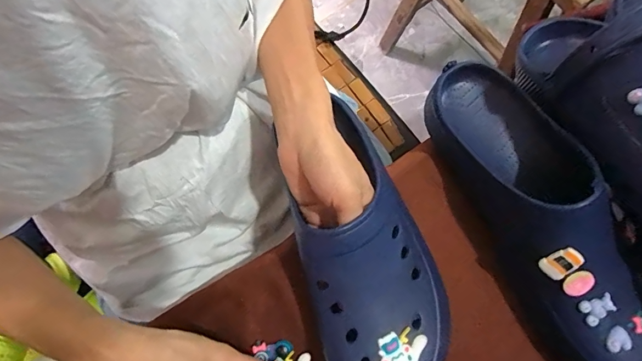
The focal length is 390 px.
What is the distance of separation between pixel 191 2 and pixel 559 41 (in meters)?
0.363

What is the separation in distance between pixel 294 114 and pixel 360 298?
153 millimetres

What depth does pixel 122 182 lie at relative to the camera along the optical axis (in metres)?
0.394

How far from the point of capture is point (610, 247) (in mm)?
301

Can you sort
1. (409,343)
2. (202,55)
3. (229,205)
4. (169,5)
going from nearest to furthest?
(169,5)
(202,55)
(409,343)
(229,205)

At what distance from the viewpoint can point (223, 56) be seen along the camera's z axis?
29.8 cm

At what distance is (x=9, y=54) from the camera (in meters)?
0.193

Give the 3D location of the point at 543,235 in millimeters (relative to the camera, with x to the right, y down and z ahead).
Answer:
(185, 46, 317)

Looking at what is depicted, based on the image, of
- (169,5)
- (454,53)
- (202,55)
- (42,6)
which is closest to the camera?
(42,6)

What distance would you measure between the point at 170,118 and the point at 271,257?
0.535ft

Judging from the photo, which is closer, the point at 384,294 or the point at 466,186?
the point at 384,294

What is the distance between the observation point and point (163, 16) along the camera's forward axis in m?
0.227

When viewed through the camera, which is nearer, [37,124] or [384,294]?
[37,124]

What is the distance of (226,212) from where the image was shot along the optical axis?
439 millimetres

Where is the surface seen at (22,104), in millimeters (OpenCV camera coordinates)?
(-158, -41, 221)

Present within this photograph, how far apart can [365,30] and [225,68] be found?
995mm

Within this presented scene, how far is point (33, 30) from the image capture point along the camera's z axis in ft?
0.623

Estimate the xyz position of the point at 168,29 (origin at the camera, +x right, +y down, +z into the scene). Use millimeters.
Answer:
(-88, -88, 235)

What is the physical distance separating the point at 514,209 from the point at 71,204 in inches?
16.85

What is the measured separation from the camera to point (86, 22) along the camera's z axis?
20.8cm

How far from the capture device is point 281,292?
0.384 meters

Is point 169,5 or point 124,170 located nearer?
point 169,5

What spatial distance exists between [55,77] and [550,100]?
370 mm
